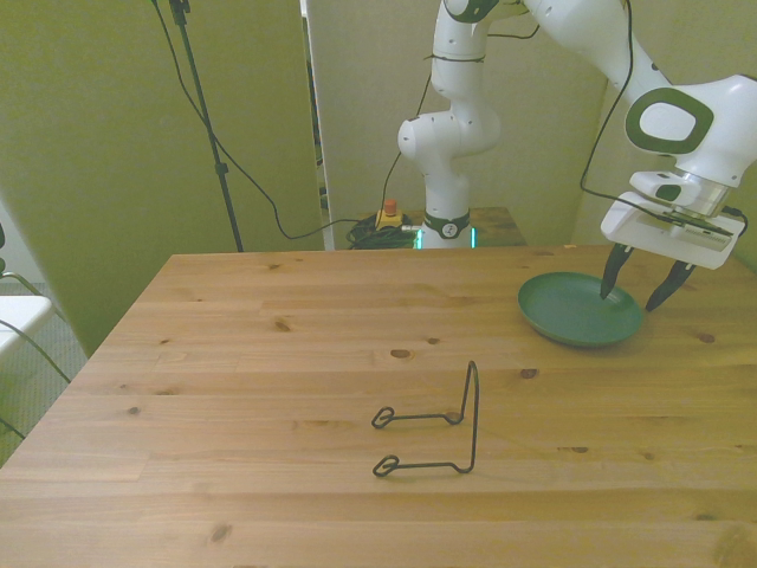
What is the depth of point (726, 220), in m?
0.676
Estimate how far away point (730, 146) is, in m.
0.605
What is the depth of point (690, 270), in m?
0.720
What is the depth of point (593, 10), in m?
0.679
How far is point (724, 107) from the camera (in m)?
0.604
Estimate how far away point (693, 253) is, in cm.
69.9
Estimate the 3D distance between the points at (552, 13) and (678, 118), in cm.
25.0
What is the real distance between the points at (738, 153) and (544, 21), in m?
0.345
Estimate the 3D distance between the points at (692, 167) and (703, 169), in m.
0.014
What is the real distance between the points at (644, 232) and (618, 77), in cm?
27.9
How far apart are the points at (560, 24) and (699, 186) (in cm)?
32.0
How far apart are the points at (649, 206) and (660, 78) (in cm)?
23.8
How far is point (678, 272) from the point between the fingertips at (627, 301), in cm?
8.5
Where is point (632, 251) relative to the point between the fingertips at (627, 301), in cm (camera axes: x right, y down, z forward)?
-2.2, -7.9, -5.3
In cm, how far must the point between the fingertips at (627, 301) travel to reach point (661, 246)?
10.9
